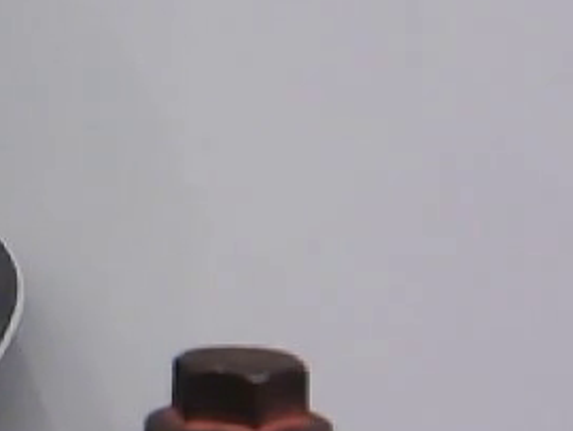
Prompt: The rusty bolt at (238, 398) — depth? Roughly is fine. Say it as you would aloud.
Response: Ten centimetres.

Prompt: How far back from the lens is the point at (143, 342)? Roughly is fine. Say it as you would aloud.
Response: Eighty-three centimetres.

Prompt: Camera distance of the point at (49, 119)? Roughly is fine. Say it as you would aloud.
Response: Eighty-six centimetres.

